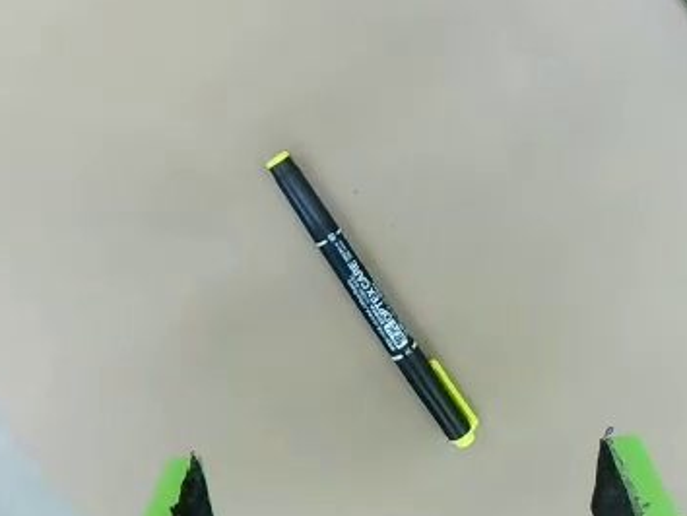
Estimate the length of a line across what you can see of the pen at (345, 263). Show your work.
Physical size ≈ 13.4 cm
Edges: (271, 158), (472, 441)
Size in the image = √((472 - 271)² + (441 - 158)²) = 347 px
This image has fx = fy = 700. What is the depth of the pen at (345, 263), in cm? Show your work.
Depth = focal length · physical size / size in the image = 700 · 13.4 / 347 = 27.0 cm
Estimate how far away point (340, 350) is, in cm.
27.2
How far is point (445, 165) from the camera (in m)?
0.247
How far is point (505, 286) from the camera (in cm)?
26.1
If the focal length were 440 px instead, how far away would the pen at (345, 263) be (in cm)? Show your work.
Depth = focal length · physical size / size in the image = 440 · 13.4 / 347 = 17.0 cm
